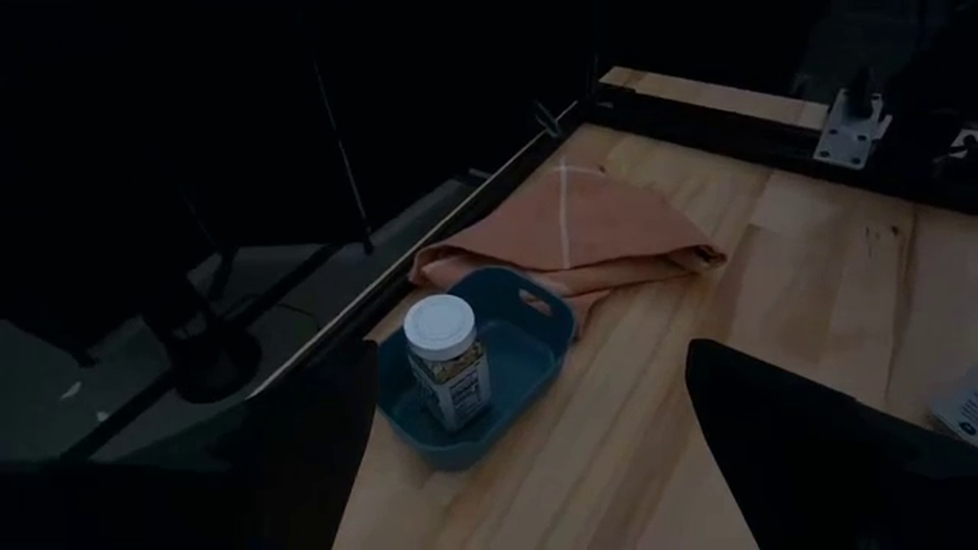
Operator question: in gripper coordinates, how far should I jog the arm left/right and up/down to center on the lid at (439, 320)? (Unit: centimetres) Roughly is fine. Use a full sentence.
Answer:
The in-plane displacement from the gripper axis to the lid at (439, 320) amounts to 4 cm left and 8 cm down.
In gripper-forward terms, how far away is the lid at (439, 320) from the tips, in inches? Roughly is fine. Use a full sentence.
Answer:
Counting only the direction the gripper points, the lid at (439, 320) is ahead of the jaw tips by 7 in.
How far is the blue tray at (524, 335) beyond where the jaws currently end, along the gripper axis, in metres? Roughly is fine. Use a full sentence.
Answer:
Only counting the approach direction, the blue tray at (524, 335) is forward of the fingertip plane by 0.29 m.
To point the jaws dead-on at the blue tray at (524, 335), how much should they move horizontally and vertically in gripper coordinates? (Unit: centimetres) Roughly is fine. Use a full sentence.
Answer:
To center the blue tray at (524, 335) on the tool axis, the gripper moves 2 cm right and 14 cm down.
